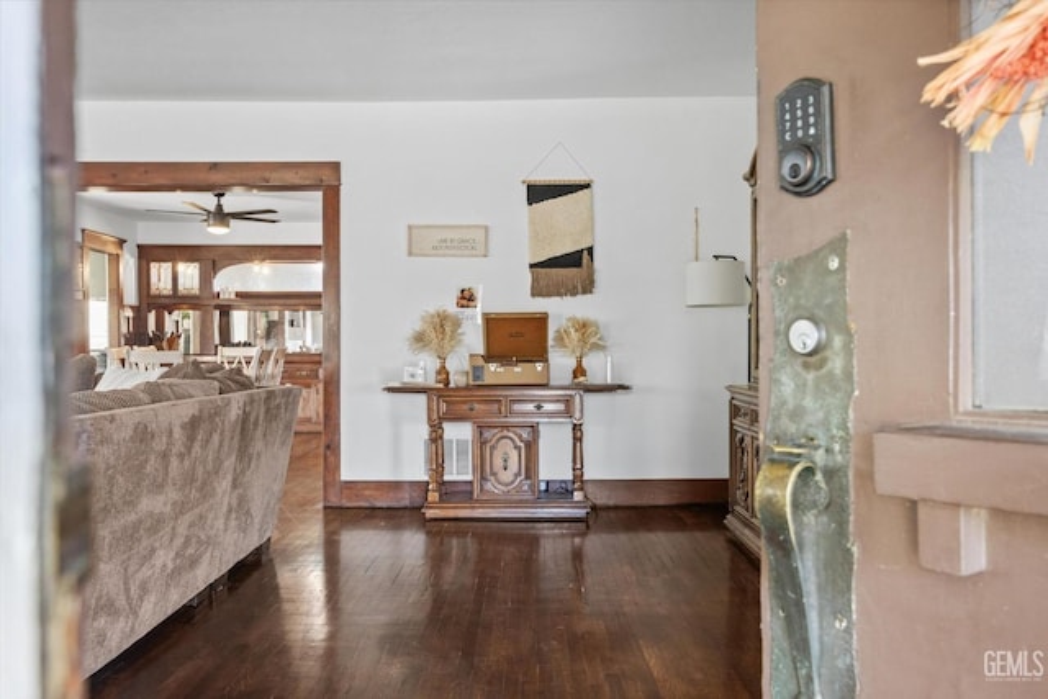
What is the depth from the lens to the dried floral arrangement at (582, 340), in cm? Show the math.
Edges: (551, 341), (606, 342)
Physical size across the line of sight ≈ 36.4 cm
Size in pixels = √((606 − 551)² + (342 − 341)²) = 55 px
Focal length ≈ 670 px
Depth = focal length × physical size ÷ size in pixels = 670 × 36.4 ÷ 55 = 443.4 cm
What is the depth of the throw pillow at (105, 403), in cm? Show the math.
Edges: (71, 406), (149, 397)
Physical size across the line of sight ≈ 25.3 cm
Size in pixels = √((149 − 71)² + (406 − 397)²) = 79 px
Depth = focal length × physical size ÷ size in pixels = 670 × 25.3 ÷ 79 = 214.6 cm
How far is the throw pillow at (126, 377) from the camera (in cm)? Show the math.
Edges: (101, 377), (167, 370)
Physical size across the line of sight ≈ 37.1 cm
Size in pixels = √((167 − 101)² + (377 − 370)²) = 66 px
Depth = focal length × physical size ÷ size in pixels = 670 × 37.1 ÷ 66 = 376.6 cm
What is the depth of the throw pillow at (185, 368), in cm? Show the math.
Edges: (158, 377), (205, 377)
Physical size across the line of sight ≈ 22.7 cm
Size in pixels = 205 − 158 = 47 px
Depth = focal length × physical size ÷ size in pixels = 670 × 22.7 ÷ 47 = 323.6 cm
